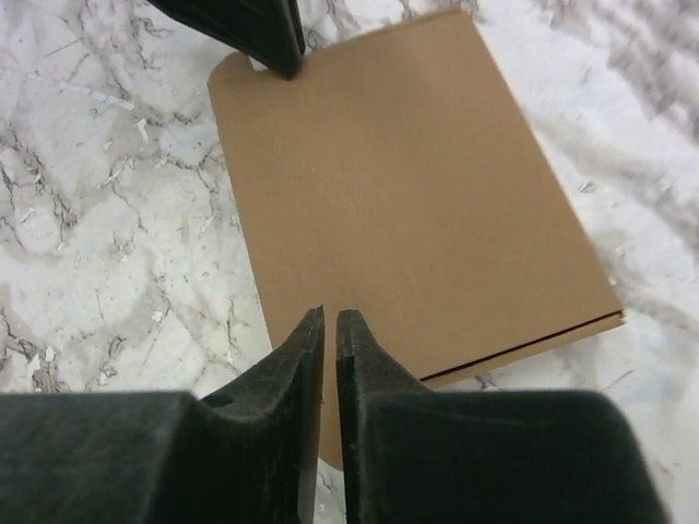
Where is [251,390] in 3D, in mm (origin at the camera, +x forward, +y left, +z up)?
(79, 18, -23)

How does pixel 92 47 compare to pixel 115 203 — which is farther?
pixel 92 47

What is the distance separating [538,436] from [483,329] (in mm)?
179

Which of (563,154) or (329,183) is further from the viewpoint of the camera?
(563,154)

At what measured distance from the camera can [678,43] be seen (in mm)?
274

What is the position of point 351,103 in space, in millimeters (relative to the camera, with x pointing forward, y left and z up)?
(238, 0, 89)

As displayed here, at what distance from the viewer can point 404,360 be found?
20.2 centimetres

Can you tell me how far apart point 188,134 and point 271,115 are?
0.078m

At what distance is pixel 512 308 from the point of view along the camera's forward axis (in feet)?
0.673

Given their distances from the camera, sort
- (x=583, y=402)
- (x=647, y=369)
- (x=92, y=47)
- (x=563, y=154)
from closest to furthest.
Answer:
(x=583, y=402)
(x=647, y=369)
(x=563, y=154)
(x=92, y=47)

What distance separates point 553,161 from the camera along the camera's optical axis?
259 mm

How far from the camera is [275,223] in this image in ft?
0.731

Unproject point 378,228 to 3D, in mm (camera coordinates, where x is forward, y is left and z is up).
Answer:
(218, -14, 18)

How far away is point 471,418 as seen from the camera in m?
0.033

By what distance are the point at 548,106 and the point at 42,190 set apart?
1.094ft

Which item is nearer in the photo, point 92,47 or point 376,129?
point 376,129

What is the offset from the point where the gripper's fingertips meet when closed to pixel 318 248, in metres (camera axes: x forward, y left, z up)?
(0.069, 0.010, 0.026)

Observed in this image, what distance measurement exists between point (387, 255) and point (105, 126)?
22.0cm

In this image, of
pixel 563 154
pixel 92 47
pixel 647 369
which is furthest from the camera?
pixel 92 47

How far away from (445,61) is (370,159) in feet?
0.249

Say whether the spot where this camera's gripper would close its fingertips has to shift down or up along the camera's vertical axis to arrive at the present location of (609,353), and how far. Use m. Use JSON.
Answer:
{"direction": "down", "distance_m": 0.029}

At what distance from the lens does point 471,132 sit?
23.0 centimetres

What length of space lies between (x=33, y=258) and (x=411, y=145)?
0.800 feet

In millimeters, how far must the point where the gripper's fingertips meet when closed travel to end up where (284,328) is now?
68

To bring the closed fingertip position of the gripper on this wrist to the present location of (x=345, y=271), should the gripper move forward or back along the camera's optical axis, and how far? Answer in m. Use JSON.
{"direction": "forward", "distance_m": 0.065}

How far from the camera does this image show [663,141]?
0.257 metres

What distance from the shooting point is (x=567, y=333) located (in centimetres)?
20.1
